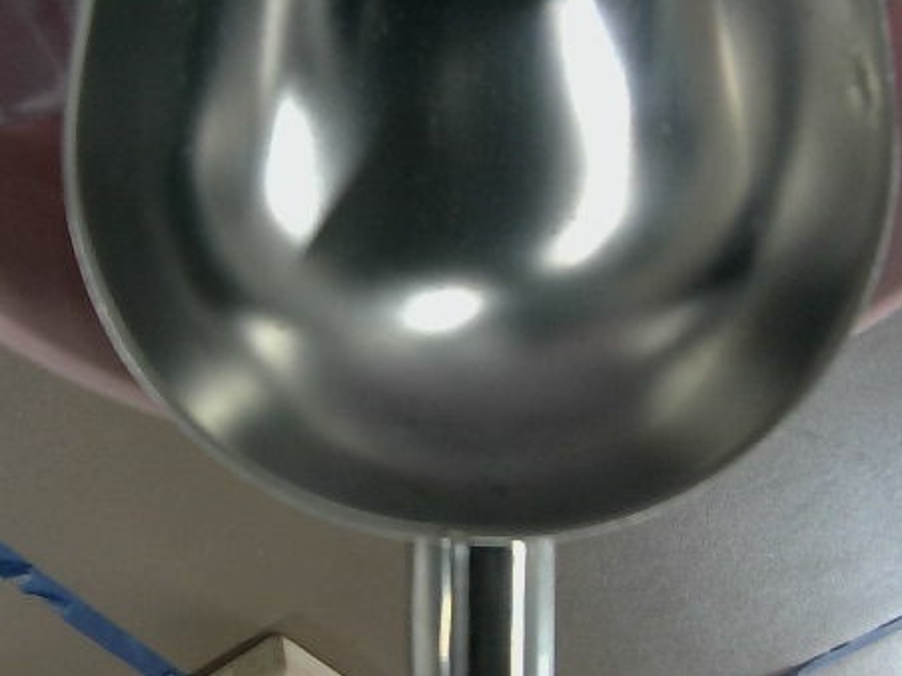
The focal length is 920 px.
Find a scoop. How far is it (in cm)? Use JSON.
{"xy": [483, 180], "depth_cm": 11.9}
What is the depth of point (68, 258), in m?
0.134
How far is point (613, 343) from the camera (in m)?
0.114
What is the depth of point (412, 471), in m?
0.105
